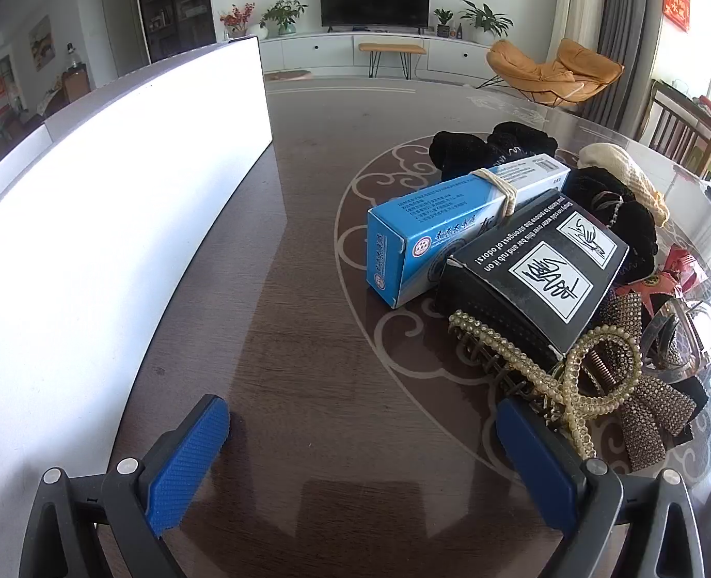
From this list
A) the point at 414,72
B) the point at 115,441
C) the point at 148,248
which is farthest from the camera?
the point at 414,72

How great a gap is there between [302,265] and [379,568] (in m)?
0.150

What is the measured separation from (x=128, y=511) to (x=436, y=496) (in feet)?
0.338

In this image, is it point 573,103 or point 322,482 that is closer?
point 322,482

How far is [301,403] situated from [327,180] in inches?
6.48

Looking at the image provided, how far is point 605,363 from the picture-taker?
0.336 feet

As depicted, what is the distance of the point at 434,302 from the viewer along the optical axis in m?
0.155

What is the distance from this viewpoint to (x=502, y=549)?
82 millimetres

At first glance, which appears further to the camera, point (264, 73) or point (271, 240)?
point (264, 73)

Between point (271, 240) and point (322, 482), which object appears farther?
point (271, 240)

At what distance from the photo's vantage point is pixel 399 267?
12.5cm

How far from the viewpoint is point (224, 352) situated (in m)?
0.140

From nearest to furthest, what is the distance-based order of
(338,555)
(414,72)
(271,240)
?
(338,555) → (271,240) → (414,72)

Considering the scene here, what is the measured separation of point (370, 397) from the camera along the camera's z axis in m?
0.126

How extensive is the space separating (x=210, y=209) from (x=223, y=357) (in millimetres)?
108

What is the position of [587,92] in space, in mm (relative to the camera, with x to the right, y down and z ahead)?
(1434, -1263, 1306)

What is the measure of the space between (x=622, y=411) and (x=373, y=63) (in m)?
2.812

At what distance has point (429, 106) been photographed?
1.127 feet

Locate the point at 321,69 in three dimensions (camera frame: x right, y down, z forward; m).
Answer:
(-0.296, -1.888, 2.254)

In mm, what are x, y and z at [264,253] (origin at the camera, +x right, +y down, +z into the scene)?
(-53, -21, 181)

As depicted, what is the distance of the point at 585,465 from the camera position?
0.198 ft

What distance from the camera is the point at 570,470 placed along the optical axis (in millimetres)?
59

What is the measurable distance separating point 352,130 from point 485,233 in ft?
0.706
